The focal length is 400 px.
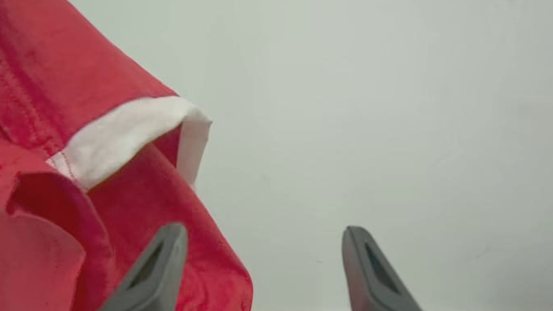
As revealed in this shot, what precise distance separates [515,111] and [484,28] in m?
0.12

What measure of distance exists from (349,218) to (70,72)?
61.0 cm

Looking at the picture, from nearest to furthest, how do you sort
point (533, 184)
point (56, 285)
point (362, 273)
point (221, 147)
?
point (362, 273) < point (56, 285) < point (533, 184) < point (221, 147)

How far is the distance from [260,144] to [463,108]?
330 mm

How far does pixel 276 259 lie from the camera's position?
77.9 cm

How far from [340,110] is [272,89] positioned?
11.7cm

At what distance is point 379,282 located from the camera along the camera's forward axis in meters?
0.09

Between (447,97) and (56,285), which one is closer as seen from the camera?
(56,285)

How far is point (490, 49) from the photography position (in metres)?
0.58

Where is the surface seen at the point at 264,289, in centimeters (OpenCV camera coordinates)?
(-2.9, 28.0, 80.7)

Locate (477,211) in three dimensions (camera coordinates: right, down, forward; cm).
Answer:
(32.5, 9.1, 64.8)

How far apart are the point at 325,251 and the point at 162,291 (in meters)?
0.69

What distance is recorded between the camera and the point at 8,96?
0.505 ft

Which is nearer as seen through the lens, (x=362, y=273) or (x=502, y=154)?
(x=362, y=273)

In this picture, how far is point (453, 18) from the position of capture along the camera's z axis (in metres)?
0.59

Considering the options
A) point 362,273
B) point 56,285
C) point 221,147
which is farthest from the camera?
point 221,147

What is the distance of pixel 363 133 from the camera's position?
2.176ft

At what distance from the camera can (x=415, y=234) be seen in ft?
2.25

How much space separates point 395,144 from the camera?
65.5 cm

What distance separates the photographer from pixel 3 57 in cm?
15.9

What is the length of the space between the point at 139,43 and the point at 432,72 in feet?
1.60

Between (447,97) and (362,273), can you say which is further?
(447,97)

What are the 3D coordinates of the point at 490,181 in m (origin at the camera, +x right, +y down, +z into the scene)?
(0.334, 0.042, 0.630)
